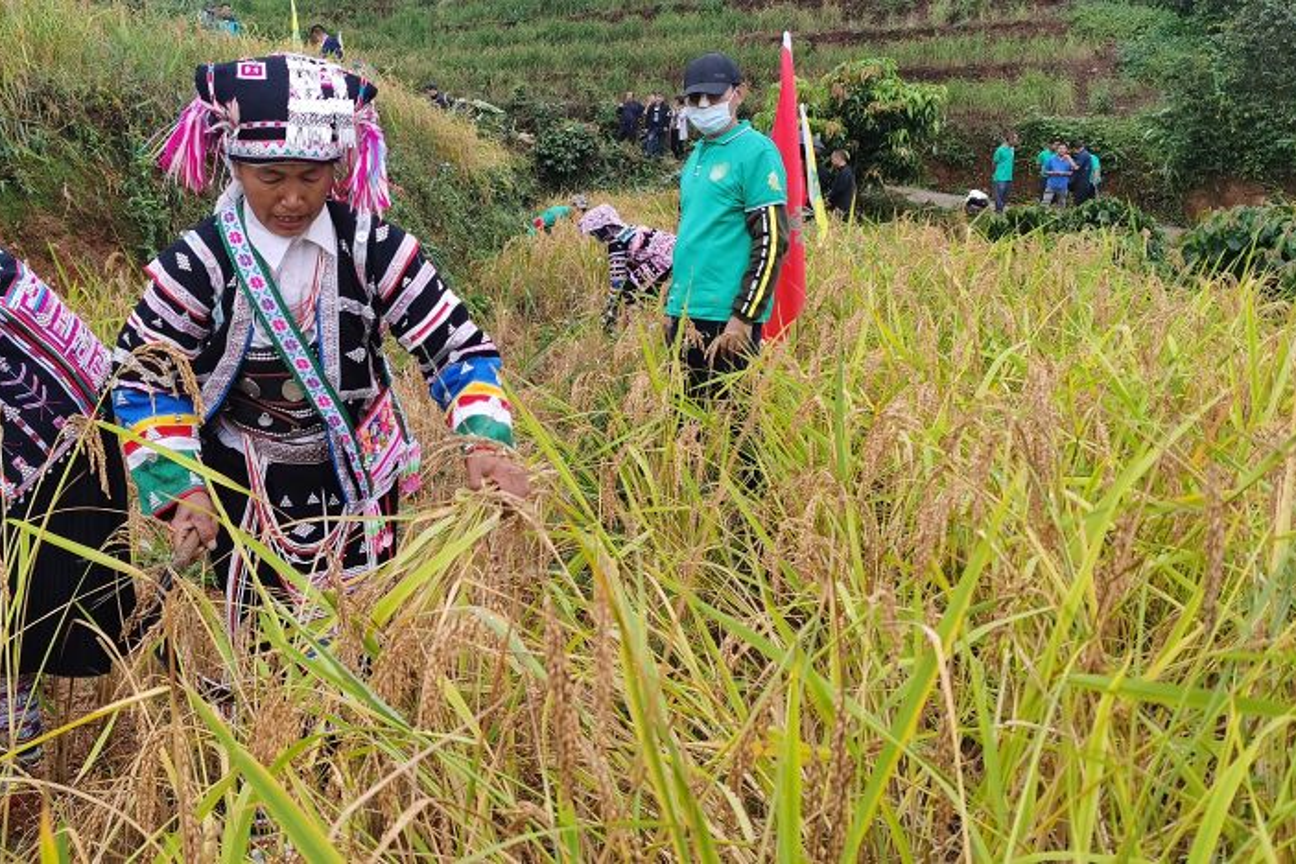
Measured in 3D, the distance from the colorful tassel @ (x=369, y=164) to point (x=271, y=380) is 0.42 m.
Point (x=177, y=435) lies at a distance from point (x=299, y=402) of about 0.26 m.
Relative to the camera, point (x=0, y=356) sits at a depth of 2.31 m.
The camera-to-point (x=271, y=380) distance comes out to 2.39 m.
